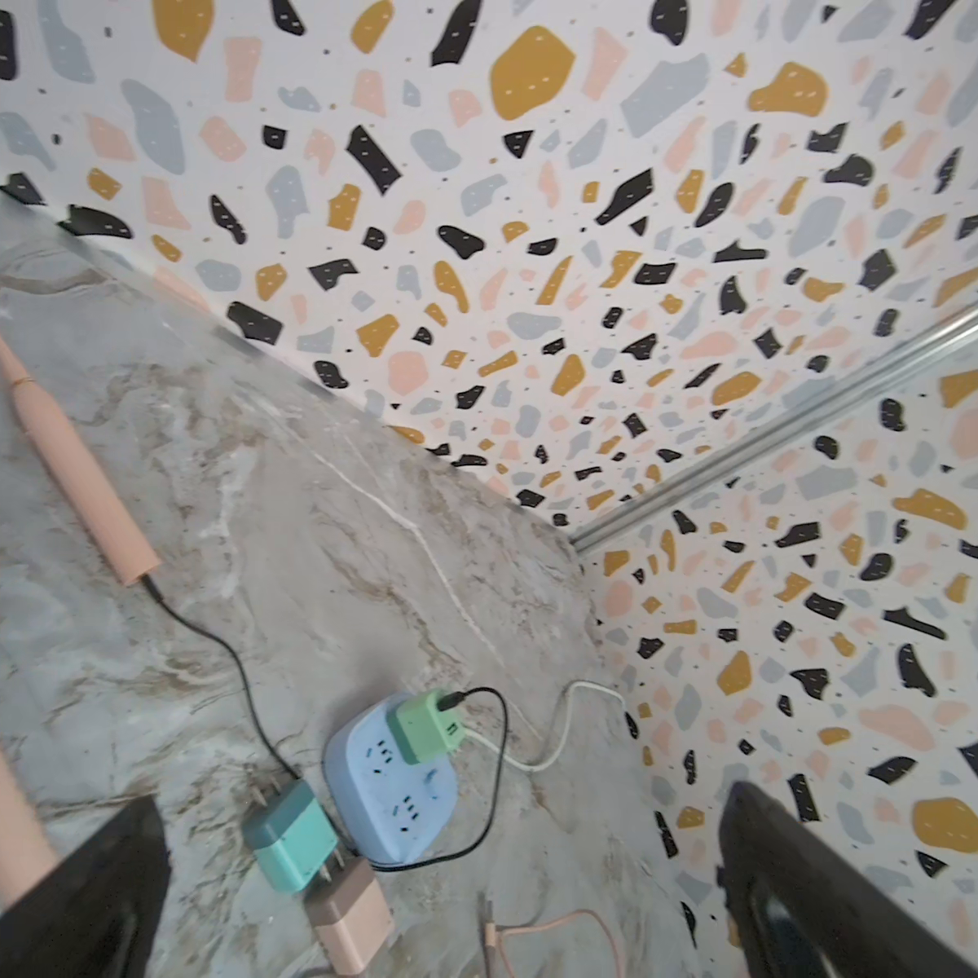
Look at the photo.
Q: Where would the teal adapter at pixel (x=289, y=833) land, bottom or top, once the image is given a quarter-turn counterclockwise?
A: Bottom
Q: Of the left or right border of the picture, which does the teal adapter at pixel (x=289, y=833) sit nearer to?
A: Left
